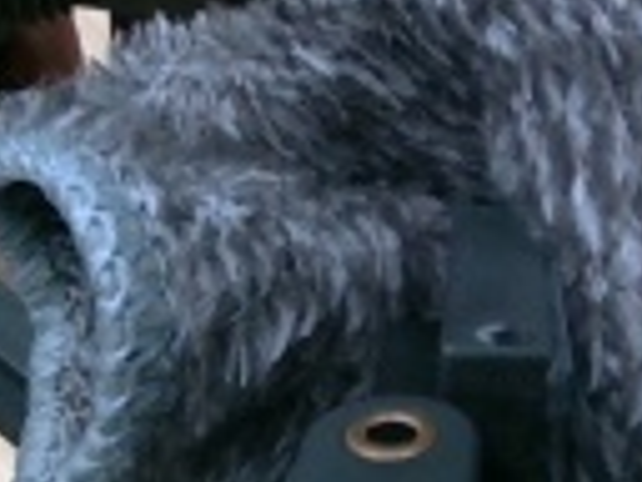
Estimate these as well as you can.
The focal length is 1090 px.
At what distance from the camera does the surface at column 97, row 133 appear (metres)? 0.10 m.
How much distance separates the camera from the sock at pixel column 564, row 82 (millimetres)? 84 mm or so.
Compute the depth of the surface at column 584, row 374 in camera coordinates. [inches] Roughly 3 in from the viewpoint.
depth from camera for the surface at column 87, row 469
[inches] Its depth is about 4 in.
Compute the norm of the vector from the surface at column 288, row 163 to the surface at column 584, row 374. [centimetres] Approximately 3 cm.
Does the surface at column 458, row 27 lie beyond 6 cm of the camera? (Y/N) Y
